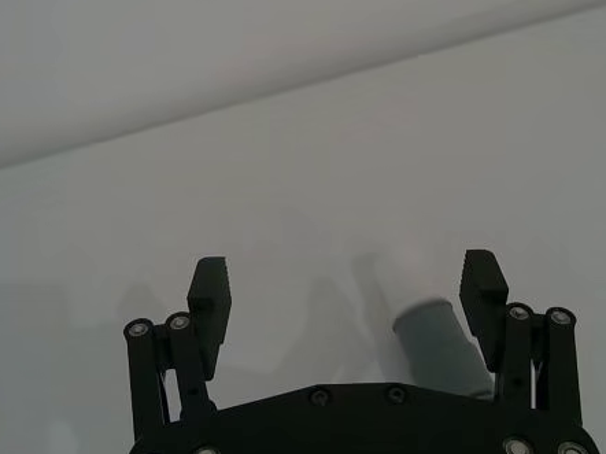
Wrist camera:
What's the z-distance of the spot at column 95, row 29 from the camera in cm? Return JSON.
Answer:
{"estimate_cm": 23.6}
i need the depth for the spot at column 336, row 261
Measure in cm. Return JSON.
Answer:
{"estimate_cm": 24.4}
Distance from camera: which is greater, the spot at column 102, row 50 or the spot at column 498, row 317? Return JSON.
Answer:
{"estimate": "spot at column 102, row 50"}
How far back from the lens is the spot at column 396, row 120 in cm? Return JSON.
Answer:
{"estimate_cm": 28.9}
